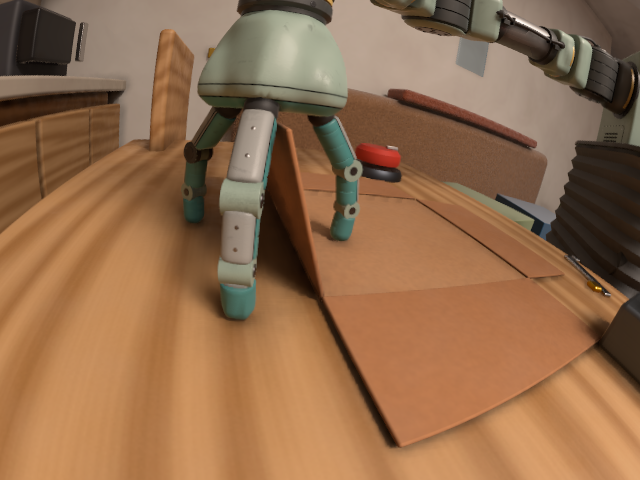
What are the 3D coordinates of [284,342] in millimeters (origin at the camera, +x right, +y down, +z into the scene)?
(-18, 51, 146)

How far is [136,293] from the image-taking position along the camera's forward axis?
153 millimetres

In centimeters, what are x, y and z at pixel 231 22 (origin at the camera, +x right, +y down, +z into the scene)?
(-40.1, -98.7, 109.4)

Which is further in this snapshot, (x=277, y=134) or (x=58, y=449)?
(x=277, y=134)

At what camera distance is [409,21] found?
0.321 metres

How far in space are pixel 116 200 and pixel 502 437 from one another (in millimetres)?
362

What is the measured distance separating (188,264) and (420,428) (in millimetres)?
168

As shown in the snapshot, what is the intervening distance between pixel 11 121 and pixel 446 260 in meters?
0.917

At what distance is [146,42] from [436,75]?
60.29 inches

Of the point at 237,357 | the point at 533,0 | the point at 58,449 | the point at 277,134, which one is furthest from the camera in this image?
the point at 533,0

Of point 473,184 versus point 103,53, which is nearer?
point 103,53

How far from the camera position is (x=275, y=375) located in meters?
0.126

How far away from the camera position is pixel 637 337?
0.131 meters

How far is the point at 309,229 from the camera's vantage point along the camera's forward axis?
155 millimetres

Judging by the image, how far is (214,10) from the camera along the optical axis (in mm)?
1042

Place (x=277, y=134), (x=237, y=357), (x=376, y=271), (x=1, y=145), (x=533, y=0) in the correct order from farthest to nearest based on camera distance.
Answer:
(x=533, y=0) > (x=1, y=145) > (x=376, y=271) > (x=277, y=134) > (x=237, y=357)

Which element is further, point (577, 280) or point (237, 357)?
point (577, 280)

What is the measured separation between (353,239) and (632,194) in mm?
472

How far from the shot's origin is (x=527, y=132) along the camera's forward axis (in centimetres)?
187.7

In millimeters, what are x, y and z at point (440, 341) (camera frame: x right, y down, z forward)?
(67, 57, 154)

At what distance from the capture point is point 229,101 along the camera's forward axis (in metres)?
0.150

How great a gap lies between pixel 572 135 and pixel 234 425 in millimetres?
3305

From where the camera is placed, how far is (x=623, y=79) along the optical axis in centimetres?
30.1
